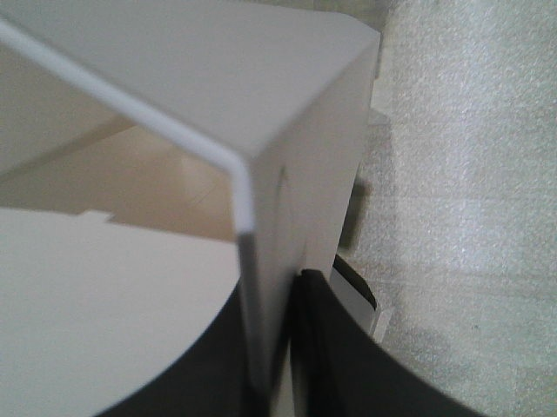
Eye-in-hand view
Q1. For this image, is the camera closer to the spot at 6,387 or not, when compared with the spot at 509,350?
A1. yes

Q2. Which is the far one, the spot at 543,215 or the spot at 83,336?
A2. the spot at 543,215

Q3. Tell me the distance from the viewpoint to the spot at 465,344. Roughly is fine.
A3. 759 mm

Q4. How far off is the spot at 267,262 from whoever took this picture? Roughly is fine.
A4. 95 mm

